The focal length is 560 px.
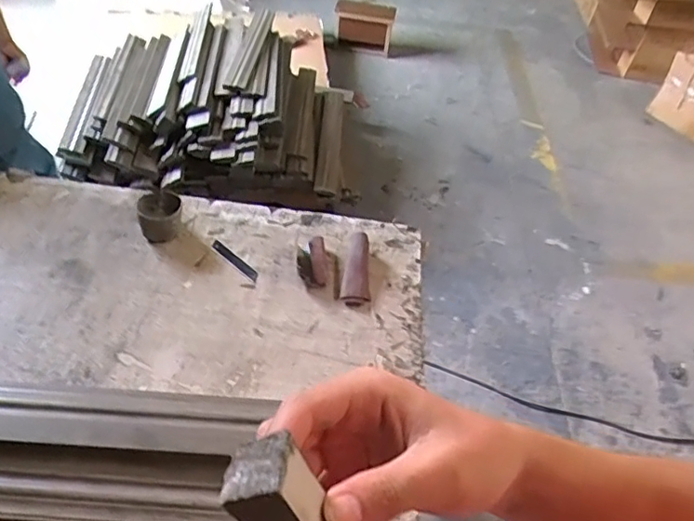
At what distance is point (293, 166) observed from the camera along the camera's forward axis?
2042mm

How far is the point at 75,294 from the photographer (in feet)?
2.643

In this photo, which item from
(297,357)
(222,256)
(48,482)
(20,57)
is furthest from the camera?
(20,57)

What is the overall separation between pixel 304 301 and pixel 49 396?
0.350 m

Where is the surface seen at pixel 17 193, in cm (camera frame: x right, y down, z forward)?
(-55.4, -11.2, 94.0)

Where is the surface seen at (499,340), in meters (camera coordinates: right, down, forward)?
(0.507, 0.268, 1.867)

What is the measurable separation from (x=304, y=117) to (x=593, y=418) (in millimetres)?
1549

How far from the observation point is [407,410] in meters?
0.268

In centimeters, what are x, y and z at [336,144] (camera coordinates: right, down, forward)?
(-4.7, -50.4, 243.8)

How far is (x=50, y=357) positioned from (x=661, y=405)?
1770 mm

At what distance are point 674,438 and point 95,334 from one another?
1.698 m

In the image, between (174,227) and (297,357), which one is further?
(174,227)

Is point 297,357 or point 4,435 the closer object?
point 4,435

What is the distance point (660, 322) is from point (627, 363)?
0.248m

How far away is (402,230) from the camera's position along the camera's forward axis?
3.122 feet

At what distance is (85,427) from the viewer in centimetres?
62.6

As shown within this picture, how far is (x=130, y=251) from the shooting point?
2.867 ft

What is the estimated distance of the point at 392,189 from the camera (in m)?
2.415

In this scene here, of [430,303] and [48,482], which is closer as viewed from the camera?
[48,482]

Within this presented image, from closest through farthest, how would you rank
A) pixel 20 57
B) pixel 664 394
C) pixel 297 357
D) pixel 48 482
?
pixel 48 482 < pixel 297 357 < pixel 20 57 < pixel 664 394

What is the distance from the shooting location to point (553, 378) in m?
1.811

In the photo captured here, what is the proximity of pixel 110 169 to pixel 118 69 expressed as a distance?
0.559 metres

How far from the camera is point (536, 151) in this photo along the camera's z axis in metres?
2.694
